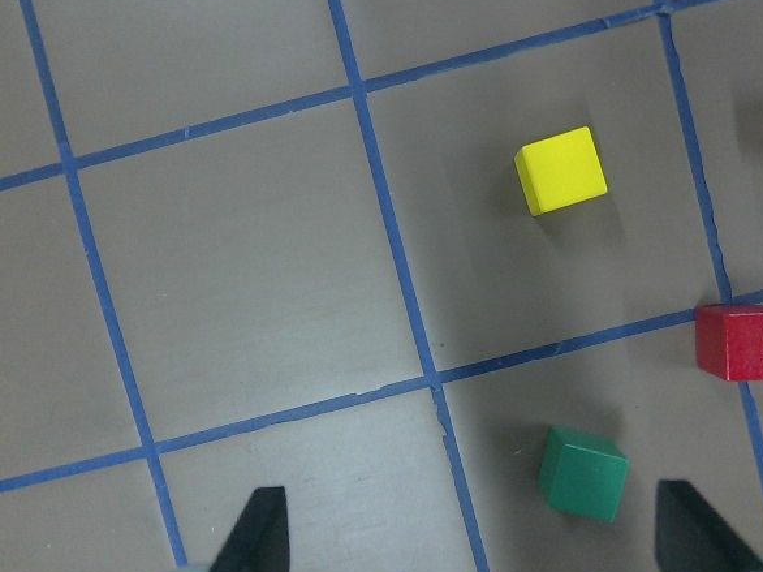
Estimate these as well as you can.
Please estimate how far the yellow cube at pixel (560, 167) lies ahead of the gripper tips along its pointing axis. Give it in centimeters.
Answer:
Roughly 27.8 cm.
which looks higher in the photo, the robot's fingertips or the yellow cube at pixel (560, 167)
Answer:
In the photo, the yellow cube at pixel (560, 167) appears higher than the robot's fingertips.
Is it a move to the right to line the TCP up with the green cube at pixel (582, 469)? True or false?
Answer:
True.
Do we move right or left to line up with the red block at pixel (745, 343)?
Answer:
right
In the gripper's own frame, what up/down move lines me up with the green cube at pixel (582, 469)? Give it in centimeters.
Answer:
Move the gripper 10.9 cm down.
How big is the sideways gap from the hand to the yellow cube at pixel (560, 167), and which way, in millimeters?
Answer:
It comes to 84 mm to the right.
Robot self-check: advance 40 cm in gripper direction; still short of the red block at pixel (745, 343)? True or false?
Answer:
False.
